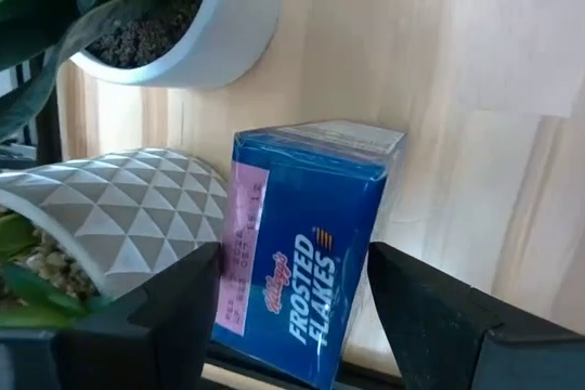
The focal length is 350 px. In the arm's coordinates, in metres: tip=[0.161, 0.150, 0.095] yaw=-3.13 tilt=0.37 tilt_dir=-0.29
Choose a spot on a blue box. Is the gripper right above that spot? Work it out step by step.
Blue box: at (310, 168)
Where the gripper would land: (300, 259)
Error right in the picture ~ 0.006 m
Error up in the picture ~ 0.031 m
Picture right, in the arm's axes = (cos(yaw), sin(yaw)) = (cos(-3.13), sin(-3.13)) = (-1.000, -0.012)
Picture up, in the arm's axes = (-sin(yaw), cos(yaw)) = (0.012, -1.000)
Move = error right * picture right + error up * picture up = 0.006 * (-1.000, -0.012) + 0.031 * (0.012, -1.000) = (-0.006, -0.031) m
New position = tip + move = (0.161, 0.150) + (-0.006, -0.031) = (0.155, 0.119) m
Length of the move = sqrt((-0.006)**2 + (-0.031)**2) = 0.032 m
Lined up (within 0.02 m)? 0.032 >= 0.02, so no
